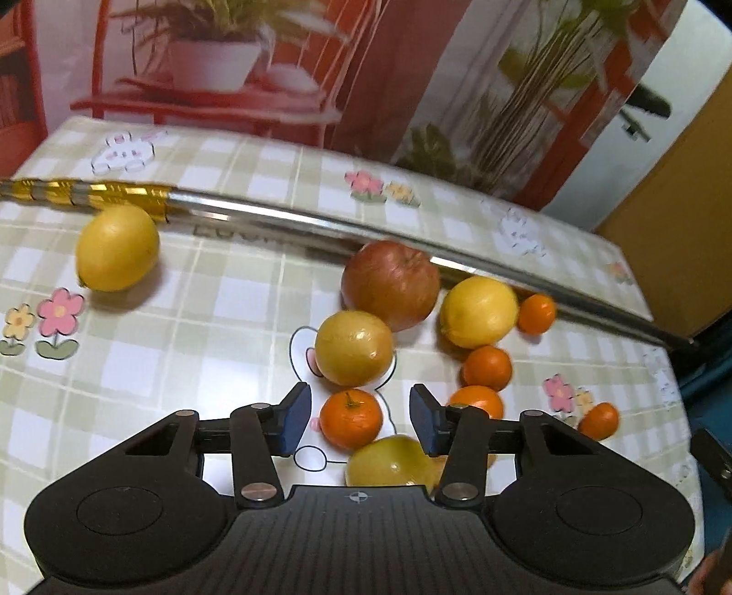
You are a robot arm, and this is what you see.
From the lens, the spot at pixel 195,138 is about 11.5 in away.
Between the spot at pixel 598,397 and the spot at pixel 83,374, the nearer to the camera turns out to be the spot at pixel 83,374.
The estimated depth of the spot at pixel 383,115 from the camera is 18.5 in.
